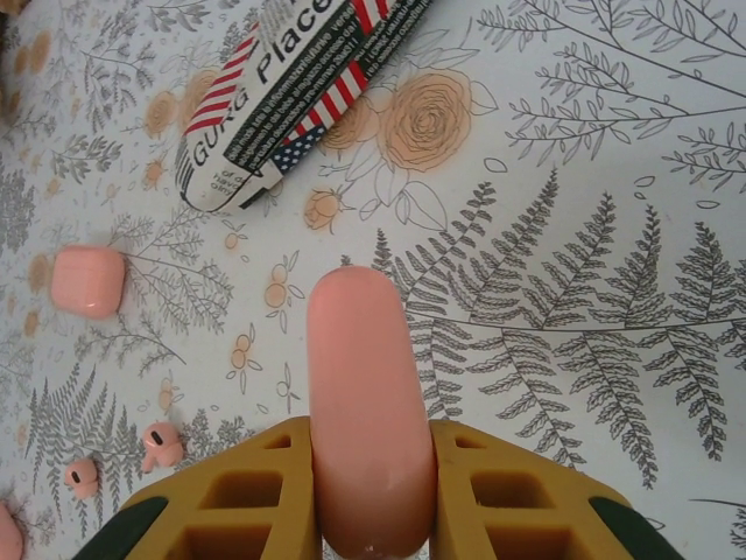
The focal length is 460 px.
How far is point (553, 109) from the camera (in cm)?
15.0
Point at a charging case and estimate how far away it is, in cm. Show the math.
Position in the image: (367, 408)
Endpoints: (310, 416), (424, 410)
Span in the image = √((424 − 310)² + (416 − 410)²) = 114 px
True span ≈ 2.0 cm
Distance = focal length × true span ÷ span in the image = 460 × 2.0 ÷ 114 = 8.1 cm
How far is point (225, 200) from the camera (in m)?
0.205
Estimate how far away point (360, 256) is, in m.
0.185
